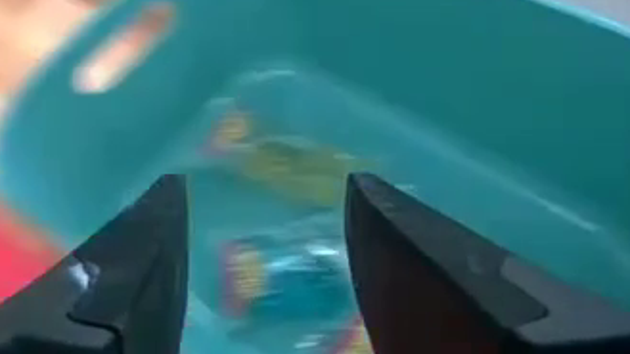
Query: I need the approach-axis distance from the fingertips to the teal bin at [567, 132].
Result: About 92 mm
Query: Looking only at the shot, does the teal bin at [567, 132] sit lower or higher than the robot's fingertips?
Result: Higher
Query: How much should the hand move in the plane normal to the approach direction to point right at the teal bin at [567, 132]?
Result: 102 mm right, 25 mm down
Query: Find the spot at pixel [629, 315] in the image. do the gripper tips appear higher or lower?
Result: Higher
